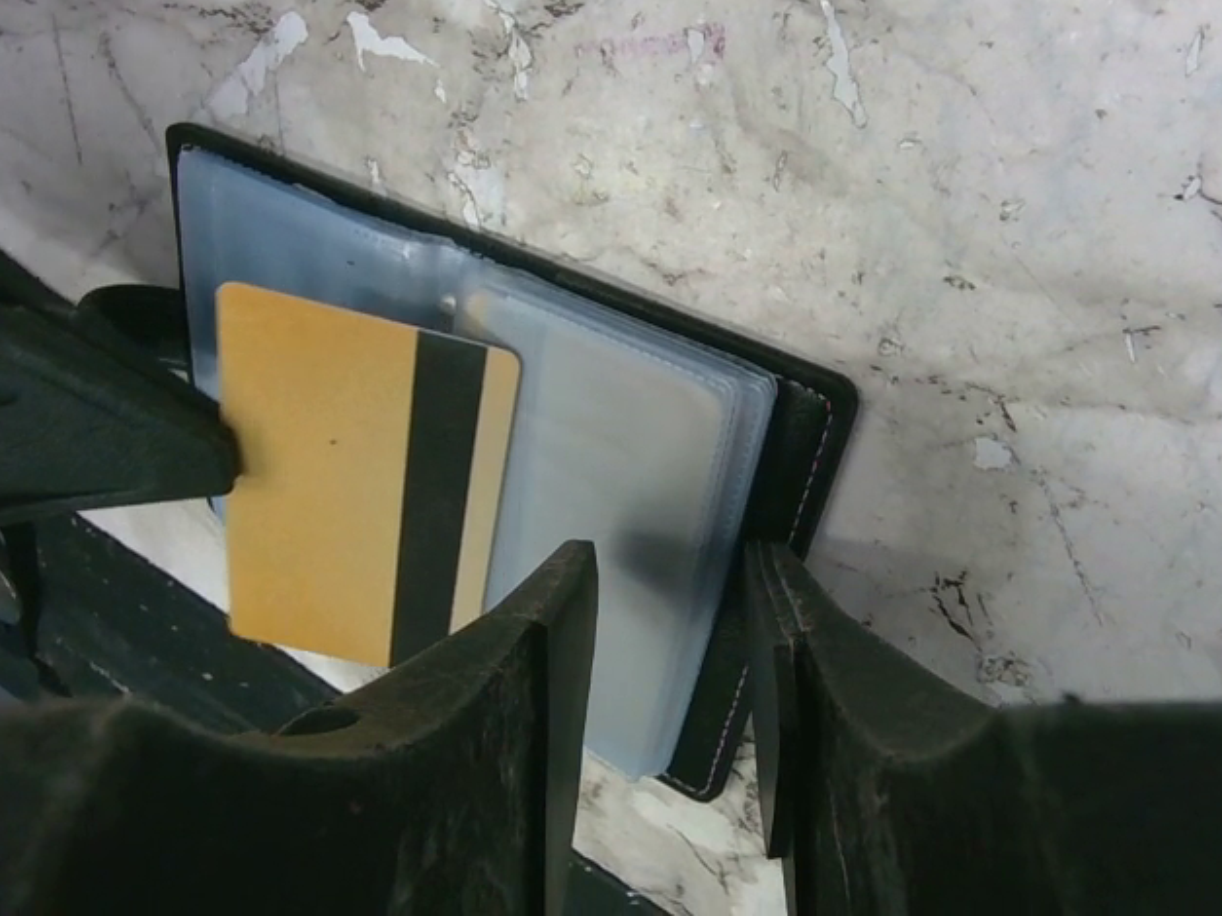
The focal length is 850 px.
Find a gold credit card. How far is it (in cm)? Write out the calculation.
Position in the image: (369, 400)
Endpoints: (241, 463), (497, 506)
Size in the image = sqrt((497 - 241)^2 + (506 - 463)^2) = 260 px
True size: about 5.0 cm
Depth = focal length * true size / size in the image = 850 * 5.0 / 260 = 16.3 cm
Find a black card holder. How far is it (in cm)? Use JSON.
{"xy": [817, 400], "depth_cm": 14.0}
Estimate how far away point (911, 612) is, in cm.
15.0
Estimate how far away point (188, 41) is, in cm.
17.4
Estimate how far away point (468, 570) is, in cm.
17.4
